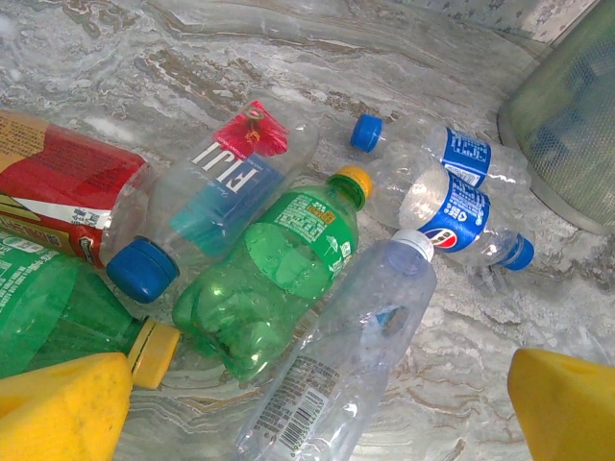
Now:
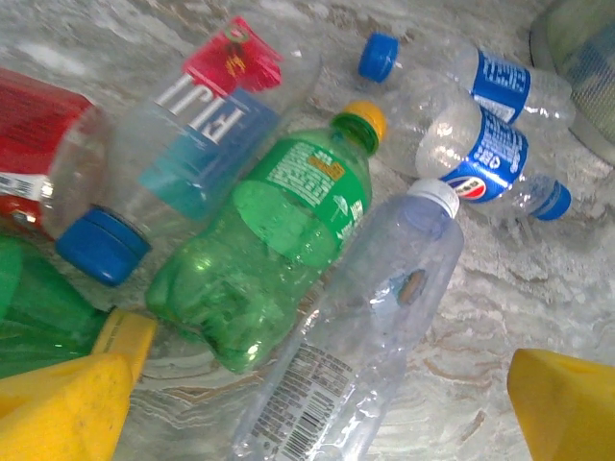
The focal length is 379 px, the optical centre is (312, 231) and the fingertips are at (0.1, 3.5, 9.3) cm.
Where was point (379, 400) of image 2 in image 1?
[363, 405]
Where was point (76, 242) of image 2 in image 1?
[124, 263]
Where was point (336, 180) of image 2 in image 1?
[329, 223]
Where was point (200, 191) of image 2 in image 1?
[221, 229]
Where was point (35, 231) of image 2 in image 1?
[92, 258]
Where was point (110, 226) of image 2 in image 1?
[151, 253]
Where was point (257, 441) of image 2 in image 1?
[258, 433]
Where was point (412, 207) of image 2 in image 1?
[393, 252]
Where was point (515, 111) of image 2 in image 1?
[480, 177]
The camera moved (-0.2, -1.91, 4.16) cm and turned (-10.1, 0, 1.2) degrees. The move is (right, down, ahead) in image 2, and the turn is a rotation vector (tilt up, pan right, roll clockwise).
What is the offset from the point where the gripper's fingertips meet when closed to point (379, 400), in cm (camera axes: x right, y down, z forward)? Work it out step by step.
Same point in image 1: (363, 405)
Lens distortion: small
With the camera's turn undone = (363, 405) rotated by (10.1, 0, -1.2) degrees = (363, 328)
Shift in y = 328 − 400 = -72 px
Pixels from centre = 328 − 231 = 97 px
Depth = (focal length × move down − pixels from centre × move ahead) / shift = (379 × (-1.91) − 97 × 4.16) / (-72) = (-723.89 − 403.52) / (-72) = -1127.41 / (-72) = 15.7 cm
Right of the camera = (x − centre x) × depth / focal length = (379 − 312) × 15.7 / 379 = 2.8 cm
Down from the camera = (y − centre y) × depth / focal length = (400 − 231) × 15.7 / 379 = 7.0 cm
From the fingertips = (right, down, depth) − fingertips = (2.8, 7.0, 15.7) − (0.1, 3.5, 9.3) = (2.7, 3.5, 6.4) cm
Between the fingers? no
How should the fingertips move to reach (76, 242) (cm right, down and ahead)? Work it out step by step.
Same point in image 1: (124, 263)
Lens distortion: small
With the camera's turn undone = (124, 263) rotated by (10.1, 0, -1.2) degrees = (124, 200)
Shift in x = 124 − 76 = 48 px
Pixels from centre = 124 − 312 = -188 px
Depth = (focal length × move right − pixels from centre × move ahead) / shift = (379 × (-0.2) − (-188) × 4.16) / 48 = (-75.8 − (-782.08)) / 48 = 706.28 / 48 = 14.7 cm
Right of the camera ≈ -9.3 cm
Down from the camera ≈ 0.5 cm
From the fingertips = (right, down, depth) − fingertips = (-9.3, 0.5, 14.7) − (0.1, 3.5, 9.3) = (-9.4, -3.0, 5.4) cm
Between the fingers? no
